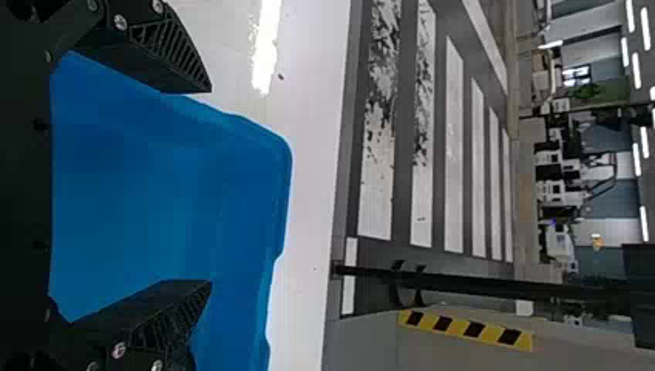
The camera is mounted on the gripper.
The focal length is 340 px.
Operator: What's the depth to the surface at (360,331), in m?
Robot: Roughly 1.876 m.
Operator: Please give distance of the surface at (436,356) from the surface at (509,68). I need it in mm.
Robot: Roughly 5831 mm.
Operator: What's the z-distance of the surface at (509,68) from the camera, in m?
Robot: Roughly 6.153 m.
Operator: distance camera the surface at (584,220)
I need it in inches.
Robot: Roughly 257.8 in.
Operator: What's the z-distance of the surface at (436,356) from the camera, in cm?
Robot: Roughly 203.9 cm.
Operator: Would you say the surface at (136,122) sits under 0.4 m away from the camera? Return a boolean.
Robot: True
